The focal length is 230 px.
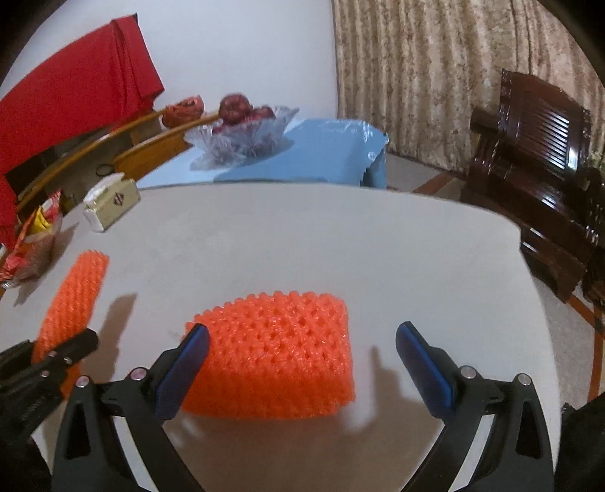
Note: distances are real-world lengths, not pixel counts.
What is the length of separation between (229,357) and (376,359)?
92mm

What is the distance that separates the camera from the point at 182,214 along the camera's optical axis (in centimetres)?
31.4

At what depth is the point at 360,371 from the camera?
0.13 m

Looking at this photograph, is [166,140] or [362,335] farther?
[166,140]

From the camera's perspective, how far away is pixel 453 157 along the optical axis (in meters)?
1.48

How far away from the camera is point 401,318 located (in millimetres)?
157

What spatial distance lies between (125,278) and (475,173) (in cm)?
121.9

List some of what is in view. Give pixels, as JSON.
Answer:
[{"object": "dark wooden chair", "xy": [537, 159]}]

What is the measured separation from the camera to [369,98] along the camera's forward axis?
1722mm

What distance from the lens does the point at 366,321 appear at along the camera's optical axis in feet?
0.53

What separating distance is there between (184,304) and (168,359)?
125mm

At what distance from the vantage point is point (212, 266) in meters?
0.22

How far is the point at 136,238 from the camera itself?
286 millimetres

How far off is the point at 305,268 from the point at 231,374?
0.12 m

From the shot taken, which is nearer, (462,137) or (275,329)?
(275,329)

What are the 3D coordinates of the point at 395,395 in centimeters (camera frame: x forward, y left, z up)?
(11.7, -5.7, -8.4)

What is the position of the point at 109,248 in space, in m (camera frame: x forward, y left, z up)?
(0.282, 0.314, 0.016)

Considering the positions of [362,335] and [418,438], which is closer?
[418,438]
